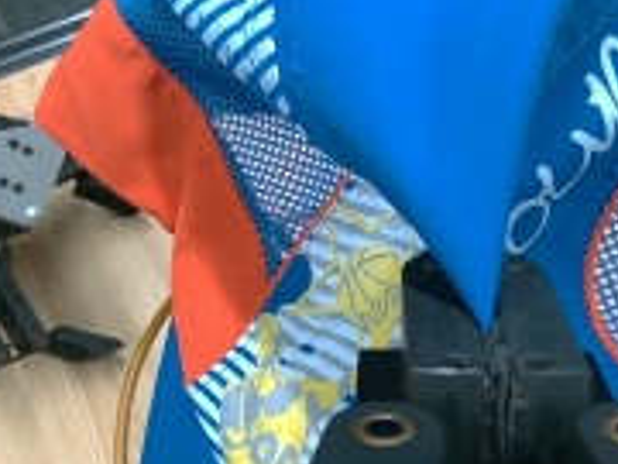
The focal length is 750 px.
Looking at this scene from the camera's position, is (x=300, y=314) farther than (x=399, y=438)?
Yes

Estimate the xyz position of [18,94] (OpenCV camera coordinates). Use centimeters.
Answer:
(-19.8, -9.5, 55.1)

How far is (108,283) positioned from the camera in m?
0.472

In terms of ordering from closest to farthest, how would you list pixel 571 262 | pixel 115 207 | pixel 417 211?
pixel 417 211 → pixel 571 262 → pixel 115 207

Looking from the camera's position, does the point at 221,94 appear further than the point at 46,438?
No

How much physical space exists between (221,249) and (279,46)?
4.8cm

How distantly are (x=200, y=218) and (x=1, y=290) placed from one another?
294mm

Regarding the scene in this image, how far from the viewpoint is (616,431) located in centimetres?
6.7

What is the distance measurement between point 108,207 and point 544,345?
43.3 centimetres

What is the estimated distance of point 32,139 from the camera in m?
0.378

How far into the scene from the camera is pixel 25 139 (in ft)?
1.232

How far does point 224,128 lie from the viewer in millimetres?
137

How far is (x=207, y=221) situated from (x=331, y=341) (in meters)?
0.035

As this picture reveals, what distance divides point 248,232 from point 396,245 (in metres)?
0.030

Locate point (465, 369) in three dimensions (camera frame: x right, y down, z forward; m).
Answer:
(0.017, 0.015, 0.079)

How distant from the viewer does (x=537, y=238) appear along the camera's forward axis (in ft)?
0.384

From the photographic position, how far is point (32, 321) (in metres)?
0.406

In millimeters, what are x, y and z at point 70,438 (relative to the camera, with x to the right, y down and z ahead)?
(-130, 114, 426)

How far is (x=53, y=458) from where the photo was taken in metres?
0.421

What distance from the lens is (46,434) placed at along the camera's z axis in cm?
42.8

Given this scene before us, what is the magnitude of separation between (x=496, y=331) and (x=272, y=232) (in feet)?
0.182

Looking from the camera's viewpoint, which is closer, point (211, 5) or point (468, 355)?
point (468, 355)

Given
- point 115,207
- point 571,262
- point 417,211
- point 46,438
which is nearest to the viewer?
point 417,211
